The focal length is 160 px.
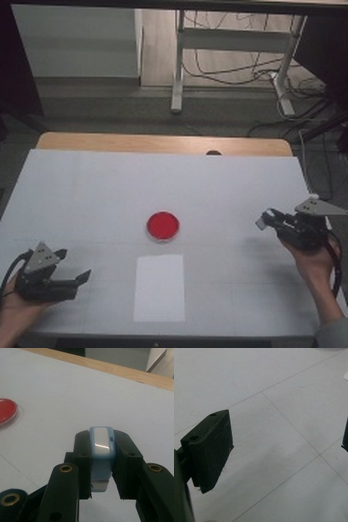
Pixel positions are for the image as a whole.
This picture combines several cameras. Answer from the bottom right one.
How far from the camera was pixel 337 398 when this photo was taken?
0.536 feet

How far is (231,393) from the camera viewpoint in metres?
0.17

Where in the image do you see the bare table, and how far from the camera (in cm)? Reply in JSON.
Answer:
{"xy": [196, 381], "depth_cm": 18.4}

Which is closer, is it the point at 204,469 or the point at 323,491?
the point at 204,469

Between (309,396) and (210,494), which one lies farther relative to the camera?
(309,396)

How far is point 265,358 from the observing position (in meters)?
0.20

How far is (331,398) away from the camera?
164mm

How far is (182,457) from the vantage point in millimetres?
80

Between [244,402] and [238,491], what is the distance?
3.48 inches

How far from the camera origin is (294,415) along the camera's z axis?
0.15 m

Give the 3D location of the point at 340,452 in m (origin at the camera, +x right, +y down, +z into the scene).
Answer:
(0.070, 0.016, 0.132)

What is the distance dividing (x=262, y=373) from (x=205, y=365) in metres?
0.07

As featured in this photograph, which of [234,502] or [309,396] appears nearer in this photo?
[234,502]

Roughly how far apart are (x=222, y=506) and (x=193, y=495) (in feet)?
0.08

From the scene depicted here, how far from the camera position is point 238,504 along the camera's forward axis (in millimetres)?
116

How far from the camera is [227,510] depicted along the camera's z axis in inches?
4.49

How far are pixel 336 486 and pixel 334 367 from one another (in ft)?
0.49

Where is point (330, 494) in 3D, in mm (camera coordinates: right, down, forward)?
(53, 45, 115)
